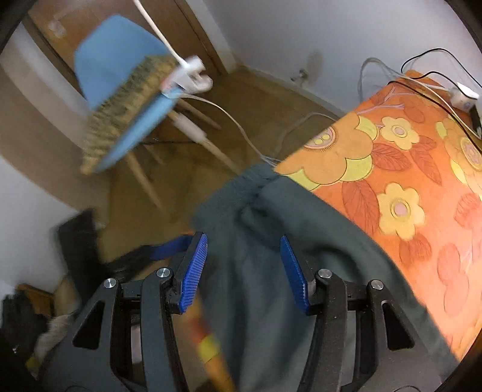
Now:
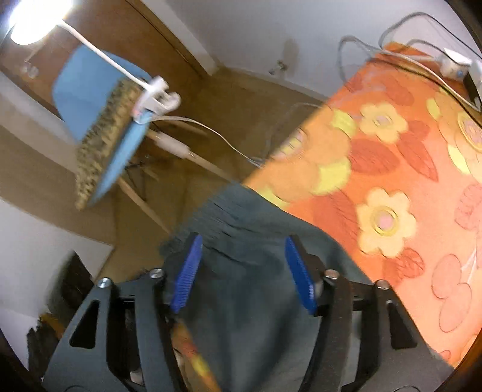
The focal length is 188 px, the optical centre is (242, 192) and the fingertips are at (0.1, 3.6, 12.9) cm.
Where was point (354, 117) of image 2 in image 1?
[377, 124]
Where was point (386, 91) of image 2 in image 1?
[403, 109]
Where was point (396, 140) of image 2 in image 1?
[410, 149]
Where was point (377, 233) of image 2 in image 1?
[394, 218]
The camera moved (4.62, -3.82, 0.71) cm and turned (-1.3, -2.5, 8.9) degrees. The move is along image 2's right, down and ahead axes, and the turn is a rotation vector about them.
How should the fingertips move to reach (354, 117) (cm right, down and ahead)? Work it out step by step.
Same point in image 1: (377, 124)
Lens distortion: too large to triangulate
Depth by eye ≈ 18.4 cm
Right of the camera ≈ 13.7 cm
Down from the camera ≈ -9.1 cm
From the fingertips = (right, down, depth) - fingertips = (13.7, -9.1, 18.4) - (0.1, 3.6, 12.9) = (13.6, -12.7, 5.5) cm
Between the fingers? no
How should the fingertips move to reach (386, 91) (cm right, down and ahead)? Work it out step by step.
Same point in image 1: (403, 109)
Lens distortion: too large to triangulate
Depth by eye ≈ 16.8 cm
Right of the camera ≈ 19.4 cm
Down from the camera ≈ -13.5 cm
From the fingertips = (right, down, depth) - fingertips = (19.4, -13.5, 16.8) - (0.1, 3.6, 12.9) = (19.3, -17.1, 3.9) cm
Between the fingers? no
